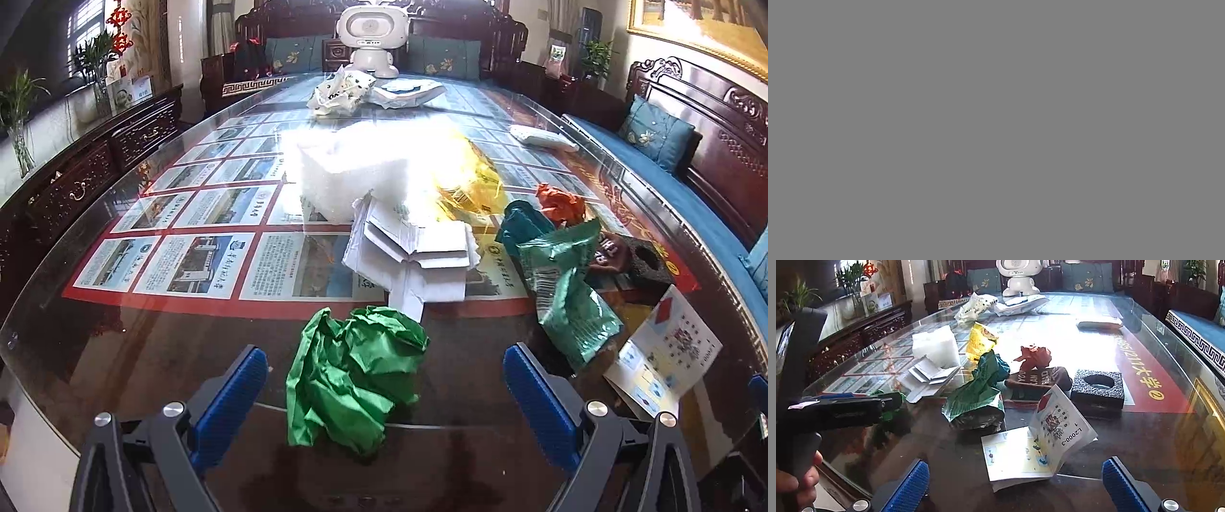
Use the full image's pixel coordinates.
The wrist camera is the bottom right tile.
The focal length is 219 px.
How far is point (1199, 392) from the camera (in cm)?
25.6
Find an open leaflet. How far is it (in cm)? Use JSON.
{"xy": [1037, 445], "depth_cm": 20.4}
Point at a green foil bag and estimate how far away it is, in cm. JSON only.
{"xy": [980, 398], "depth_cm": 24.4}
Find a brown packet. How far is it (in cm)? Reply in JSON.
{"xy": [1037, 382], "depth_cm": 29.7}
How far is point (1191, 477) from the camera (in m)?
0.147
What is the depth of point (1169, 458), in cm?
17.2
